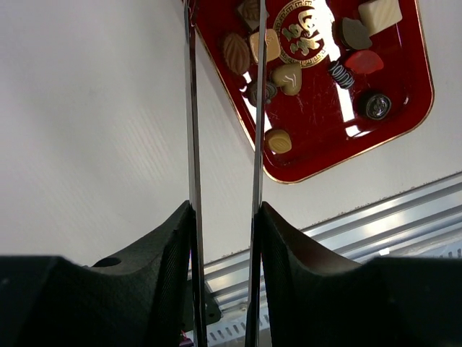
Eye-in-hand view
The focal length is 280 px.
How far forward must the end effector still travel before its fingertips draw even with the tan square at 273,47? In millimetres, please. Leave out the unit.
150
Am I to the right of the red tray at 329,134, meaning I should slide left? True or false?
false
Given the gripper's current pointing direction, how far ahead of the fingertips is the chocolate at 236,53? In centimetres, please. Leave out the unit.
14.4
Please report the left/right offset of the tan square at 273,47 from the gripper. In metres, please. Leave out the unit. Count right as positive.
0.039
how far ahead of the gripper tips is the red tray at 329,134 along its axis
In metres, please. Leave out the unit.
0.127
